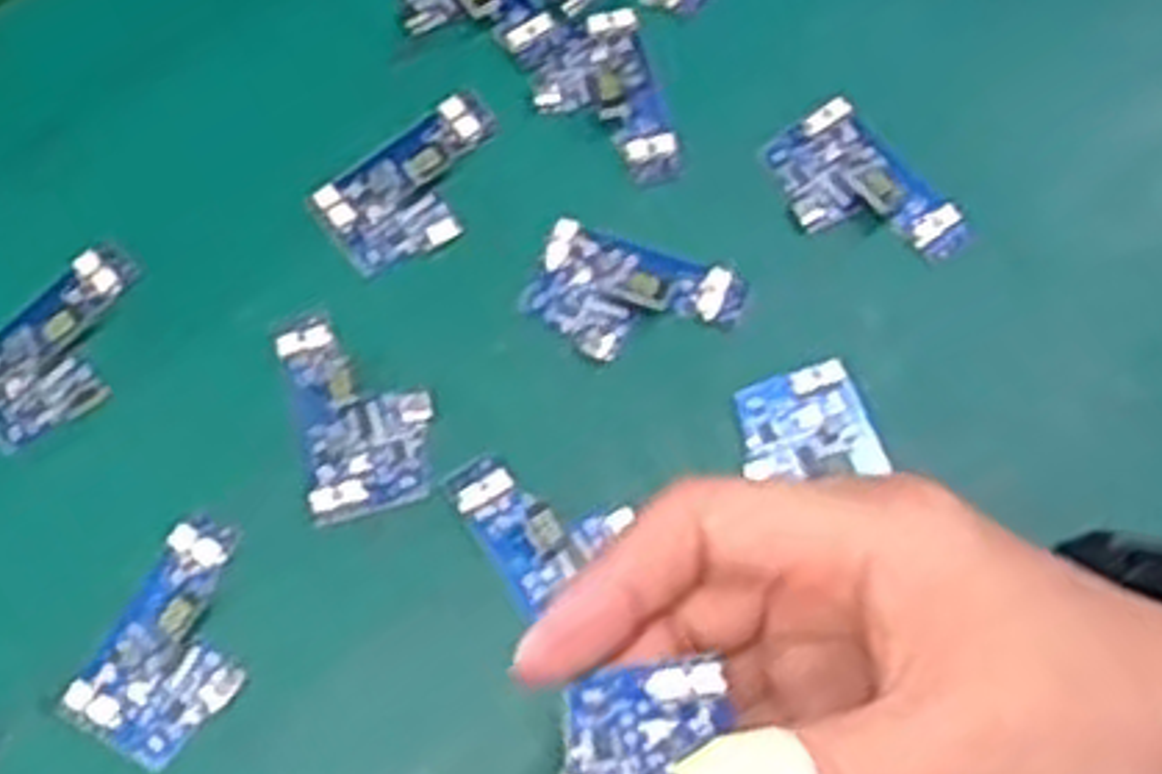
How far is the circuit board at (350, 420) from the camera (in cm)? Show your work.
Edges: (324, 317), (324, 527)
Real size ≈ 5.7 cm
Apparent size = 527 - 317 = 210 px
Focal length ≈ 1670 px
Depth = focal length · real size / apparent size = 1670 · 5.7 / 210 = 45.3 cm
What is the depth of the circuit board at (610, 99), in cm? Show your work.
Edges: (594, 14), (653, 184)
Real size ≈ 5.4 cm
Apparent size = √((653 - 594)² + (184 - 14)²) = 180 px
Depth = focal length · real size / apparent size = 1670 · 5.4 / 180 = 50.1 cm
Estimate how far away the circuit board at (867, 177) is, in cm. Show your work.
Edges: (801, 118), (944, 258)
Real size ≈ 5.8 cm
Apparent size = √((944 - 801)² + (258 - 118)²) = 200 px
Depth = focal length · real size / apparent size = 1670 · 5.8 / 200 = 48.4 cm
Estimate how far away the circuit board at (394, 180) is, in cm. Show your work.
Edges: (326, 234), (493, 118)
Real size ≈ 5.9 cm
Apparent size = √((493 - 326)² + (234 - 118)²) = 203 px
Depth = focal length · real size / apparent size = 1670 · 5.9 / 203 = 48.5 cm
